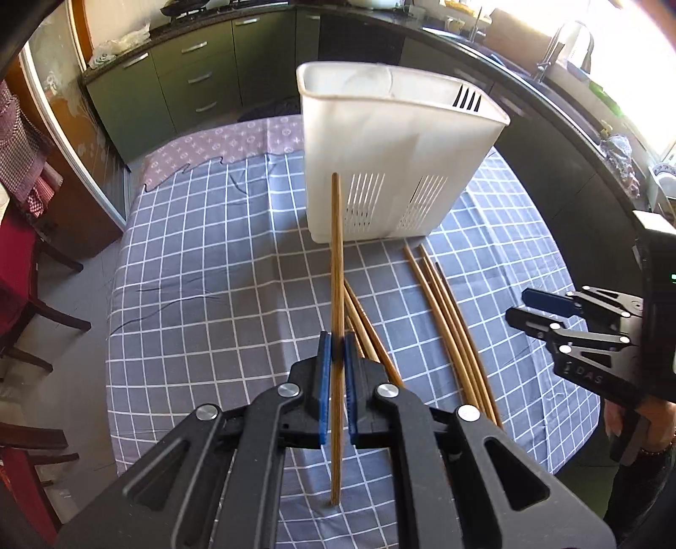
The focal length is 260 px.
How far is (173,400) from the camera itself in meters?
0.180

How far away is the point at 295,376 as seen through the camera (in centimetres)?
8.7

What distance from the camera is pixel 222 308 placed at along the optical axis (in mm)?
220

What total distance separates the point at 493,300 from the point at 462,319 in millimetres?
53

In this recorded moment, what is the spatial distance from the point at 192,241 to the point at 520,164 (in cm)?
87.7

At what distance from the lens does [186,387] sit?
0.187 meters

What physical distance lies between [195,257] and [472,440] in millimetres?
268

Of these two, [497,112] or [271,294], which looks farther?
[271,294]

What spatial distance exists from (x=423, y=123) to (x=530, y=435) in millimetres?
310

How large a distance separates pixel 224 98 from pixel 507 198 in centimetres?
168.6

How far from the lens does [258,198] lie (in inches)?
10.79

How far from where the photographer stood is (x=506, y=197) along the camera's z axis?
317 mm

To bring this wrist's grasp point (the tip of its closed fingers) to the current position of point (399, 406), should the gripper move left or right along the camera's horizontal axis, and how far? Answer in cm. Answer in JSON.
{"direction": "right", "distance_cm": 2.0}

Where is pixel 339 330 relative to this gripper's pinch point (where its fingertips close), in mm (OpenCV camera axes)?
(2, -10, -13)

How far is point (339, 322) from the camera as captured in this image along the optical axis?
0.118 metres

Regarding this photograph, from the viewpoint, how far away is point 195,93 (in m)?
1.097

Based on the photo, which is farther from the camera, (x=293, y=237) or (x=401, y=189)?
(x=293, y=237)

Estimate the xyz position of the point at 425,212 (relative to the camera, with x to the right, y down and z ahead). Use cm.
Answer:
(8.1, -5.9, 22.2)

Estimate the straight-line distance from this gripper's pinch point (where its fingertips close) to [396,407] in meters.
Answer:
0.062

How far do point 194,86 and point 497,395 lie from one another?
1.797m

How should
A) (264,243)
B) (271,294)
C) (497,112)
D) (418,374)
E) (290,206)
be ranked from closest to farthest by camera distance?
(497,112), (418,374), (271,294), (264,243), (290,206)

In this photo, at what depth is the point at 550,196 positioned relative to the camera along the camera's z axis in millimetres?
565

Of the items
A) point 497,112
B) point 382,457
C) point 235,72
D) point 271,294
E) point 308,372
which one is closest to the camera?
point 308,372

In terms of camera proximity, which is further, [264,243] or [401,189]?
[264,243]

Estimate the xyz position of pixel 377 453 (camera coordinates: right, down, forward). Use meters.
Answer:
(0.034, 0.147, 0.178)

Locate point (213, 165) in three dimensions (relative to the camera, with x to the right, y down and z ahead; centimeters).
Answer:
(-16.1, -14.7, 29.6)

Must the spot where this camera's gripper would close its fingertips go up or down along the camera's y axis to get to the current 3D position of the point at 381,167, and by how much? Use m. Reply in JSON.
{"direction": "up", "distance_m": 0.109}
